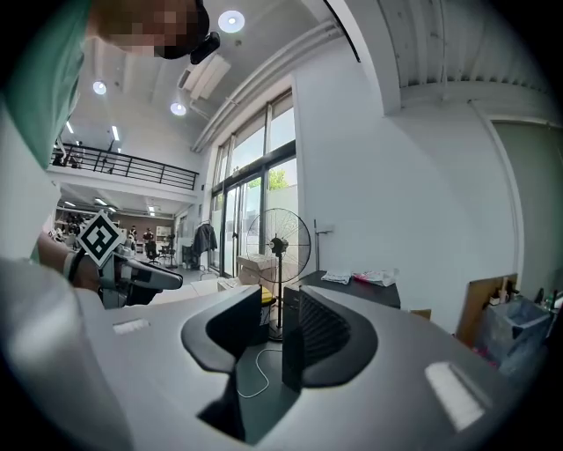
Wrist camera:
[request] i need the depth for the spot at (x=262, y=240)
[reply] 2.35 meters
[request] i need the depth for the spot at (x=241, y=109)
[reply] 2.99 meters
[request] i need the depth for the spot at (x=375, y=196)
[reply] 1.06 meters
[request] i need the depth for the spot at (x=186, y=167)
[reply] 4.37 meters
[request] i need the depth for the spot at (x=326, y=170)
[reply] 1.40 meters
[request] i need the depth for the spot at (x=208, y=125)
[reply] 3.52 meters
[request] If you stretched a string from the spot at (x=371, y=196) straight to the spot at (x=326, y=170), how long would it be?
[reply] 0.57 meters
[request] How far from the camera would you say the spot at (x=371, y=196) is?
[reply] 1.08 meters
